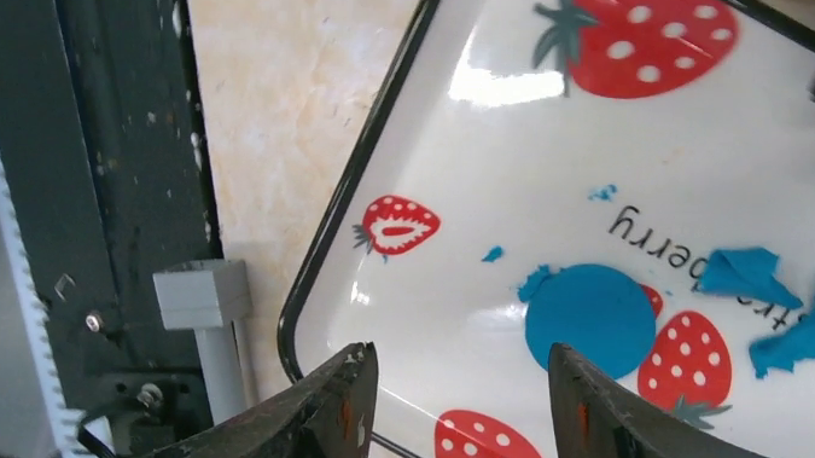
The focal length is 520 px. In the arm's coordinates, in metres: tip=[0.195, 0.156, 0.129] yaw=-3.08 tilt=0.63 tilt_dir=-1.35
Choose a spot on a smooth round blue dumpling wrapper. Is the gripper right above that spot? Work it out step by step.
Smooth round blue dumpling wrapper: pixel (591, 314)
Spot straight below the gripper: (489, 267)
Offset right in the picture ~ 0.051 m
Offset up in the picture ~ -0.022 m
Picture right, in the arm's axes = (cos(yaw), sin(yaw)) = (cos(-3.08), sin(-3.08)) = (-0.998, -0.062)
Picture up, in the arm's axes = (-sin(yaw), cos(yaw)) = (0.062, -0.998)
Move = offset right * picture right + offset up * picture up = 0.051 * (-0.998, -0.062) + (-0.022) * (0.062, -0.998) = (-0.052, 0.019) m
Target = tip + move = (0.195, 0.156) + (-0.052, 0.019) = (0.143, 0.175) m
Distance to move = sqrt((-0.052)**2 + 0.019**2) = 0.055 m
Lined up (within 0.02 m)? 0.055 >= 0.02, so no
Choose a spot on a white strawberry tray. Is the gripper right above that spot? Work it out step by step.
White strawberry tray: pixel (627, 181)
Spot straight below the gripper: (489, 267)
Offset right in the picture ~ 0.064 m
Offset up in the picture ~ 0.043 m
Picture right, in the arm's axes = (cos(yaw), sin(yaw)) = (cos(-3.08), sin(-3.08)) = (-0.998, -0.062)
Picture up, in the arm's axes = (-sin(yaw), cos(yaw)) = (0.062, -0.998)
Move = offset right * picture right + offset up * picture up = 0.064 * (-0.998, -0.062) + 0.043 * (0.062, -0.998) = (-0.061, -0.047) m
Target = tip + move = (0.195, 0.156) + (-0.061, -0.047) = (0.134, 0.109) m
Distance to move = sqrt((-0.061)**2 + (-0.047)**2) = 0.077 m
Lined up (within 0.02 m)? 0.077 >= 0.02, so no
